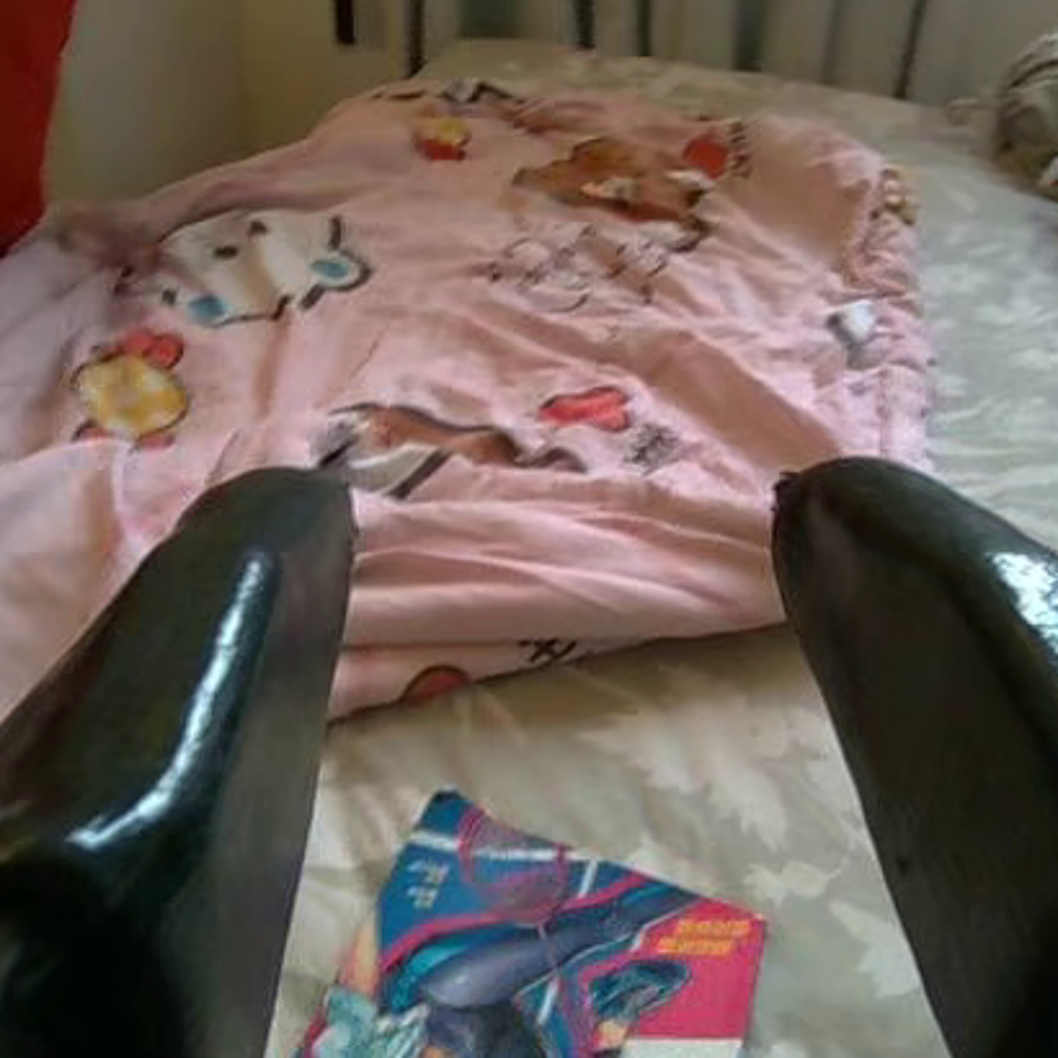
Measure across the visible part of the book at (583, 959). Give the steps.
Real size ≈ 15.4 cm
Edge pixels: (349, 959), (759, 959)
Apparent size = 759 - 349 = 410 px
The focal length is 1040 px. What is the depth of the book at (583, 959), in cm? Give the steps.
Depth = focal length × real size / apparent size = 1040 × 15.4 / 410 = 39.1 cm
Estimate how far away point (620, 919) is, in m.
0.400
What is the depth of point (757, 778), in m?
0.471
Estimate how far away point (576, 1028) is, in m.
0.367
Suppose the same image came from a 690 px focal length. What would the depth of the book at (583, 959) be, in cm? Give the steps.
Depth = focal length × real size / apparent size = 690 × 15.4 / 410 = 25.9 cm
